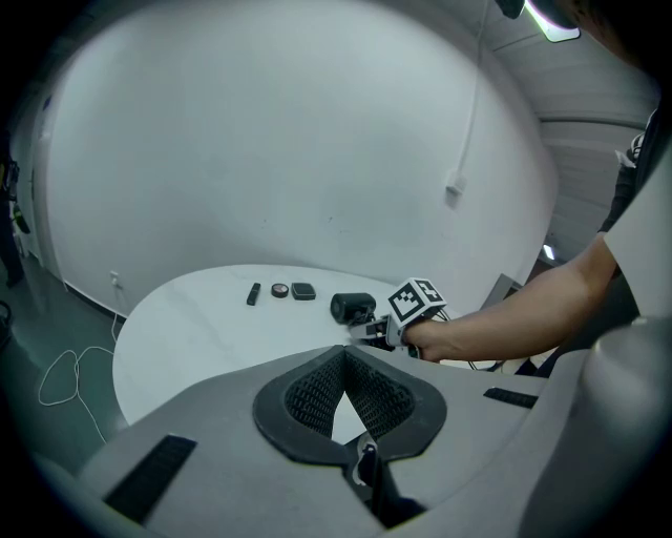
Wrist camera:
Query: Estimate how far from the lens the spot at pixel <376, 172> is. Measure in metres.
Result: ~0.563 m.
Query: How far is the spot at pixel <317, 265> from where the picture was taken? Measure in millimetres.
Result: ~674 mm.
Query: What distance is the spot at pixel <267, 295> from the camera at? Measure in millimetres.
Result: ~413 mm.
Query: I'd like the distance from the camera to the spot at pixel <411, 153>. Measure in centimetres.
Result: ~54.7 cm.
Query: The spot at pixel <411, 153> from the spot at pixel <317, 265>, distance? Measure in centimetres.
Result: ~62.8 cm.
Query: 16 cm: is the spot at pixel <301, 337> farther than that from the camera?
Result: Yes.
